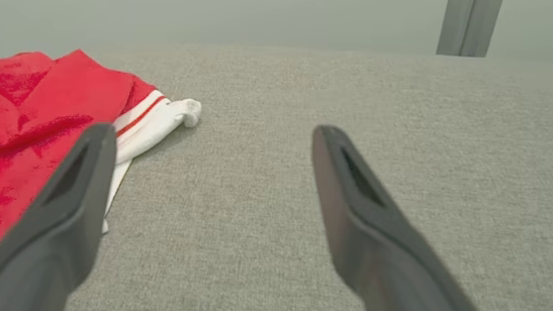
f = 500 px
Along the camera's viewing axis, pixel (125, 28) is 0.808 m out.
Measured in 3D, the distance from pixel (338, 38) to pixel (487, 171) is 0.516 m.
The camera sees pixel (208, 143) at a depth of 0.347 m.
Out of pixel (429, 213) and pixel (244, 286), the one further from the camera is pixel (429, 213).
